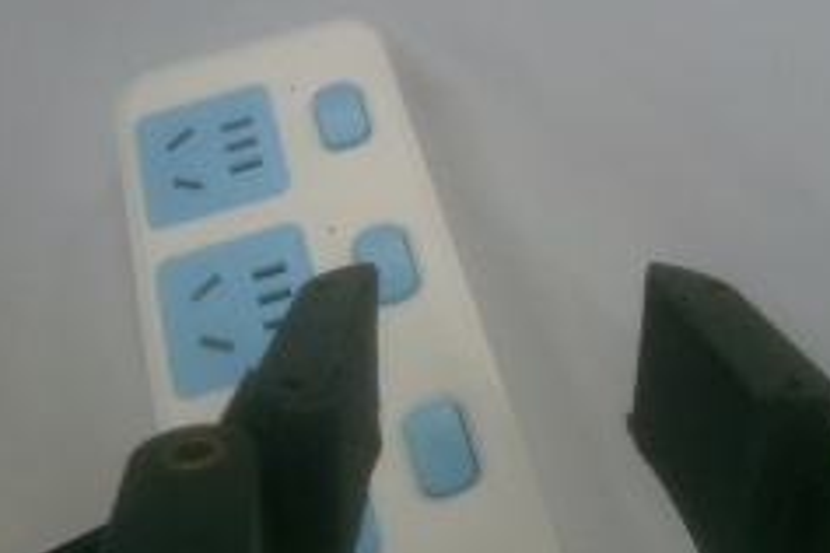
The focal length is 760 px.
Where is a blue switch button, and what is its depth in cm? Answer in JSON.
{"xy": [436, 439], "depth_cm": 15.0}
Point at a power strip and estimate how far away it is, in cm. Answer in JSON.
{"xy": [271, 159], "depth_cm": 18.1}
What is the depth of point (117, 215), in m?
0.21
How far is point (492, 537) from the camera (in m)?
0.14
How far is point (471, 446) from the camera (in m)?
0.15
